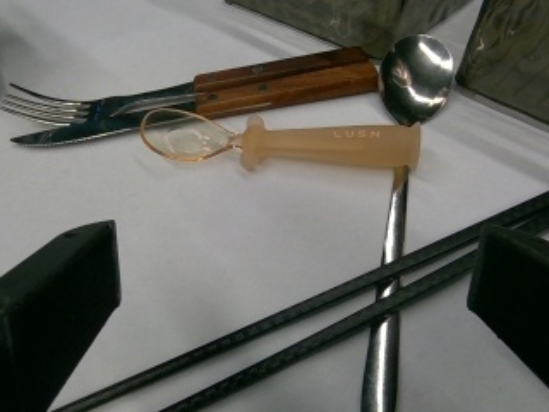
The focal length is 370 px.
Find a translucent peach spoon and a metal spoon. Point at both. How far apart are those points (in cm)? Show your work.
Translucent peach spoon: at (186, 138), depth: about 19.3 cm
Metal spoon: at (416, 67), depth: about 18.2 cm
Difference across the image: about 11.9 cm
Depth difference = 19.3 - 18.2 = 1.1 cm
Distance = sqrt(difference across the image^2 + depth difference^2) = sqrt(11.9^2 + 1.1^2) = 12.0 cm
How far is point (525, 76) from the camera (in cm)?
16.4
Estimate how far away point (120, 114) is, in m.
0.207
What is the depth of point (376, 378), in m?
0.117
